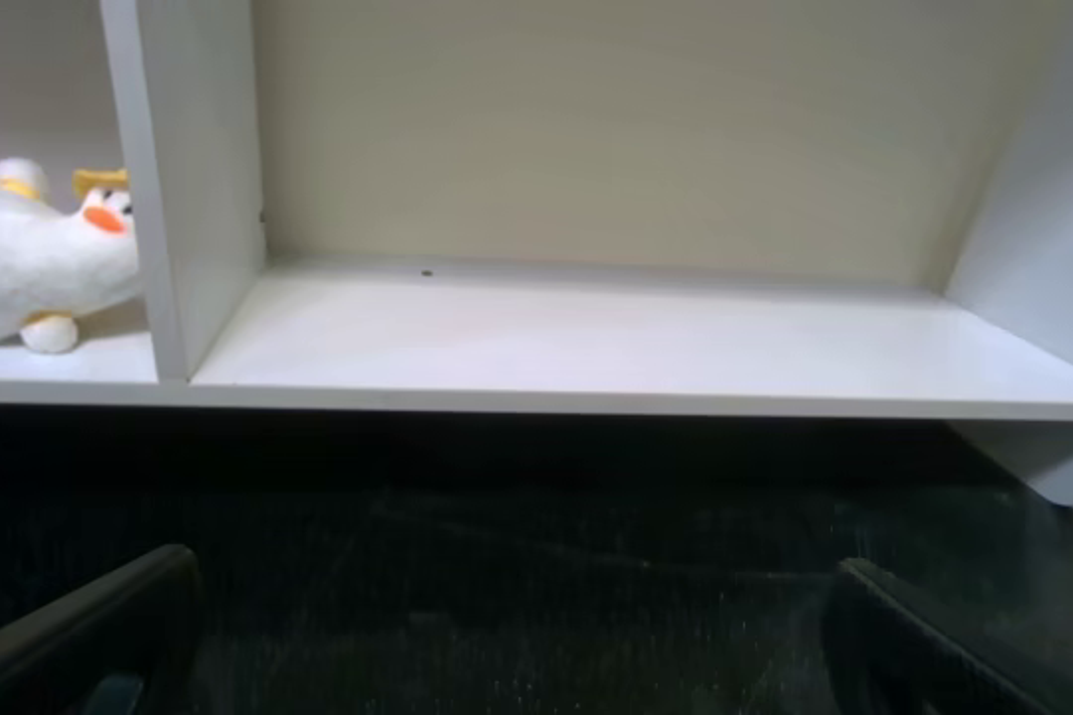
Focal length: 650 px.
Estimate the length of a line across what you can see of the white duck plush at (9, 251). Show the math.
True size ≈ 8.7 cm
Endpoints: (9, 159), (9, 336)
Size in pixels = 336 − 159 = 177 px
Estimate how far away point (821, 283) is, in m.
0.521
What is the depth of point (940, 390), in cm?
36.2
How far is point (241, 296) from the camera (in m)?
0.386
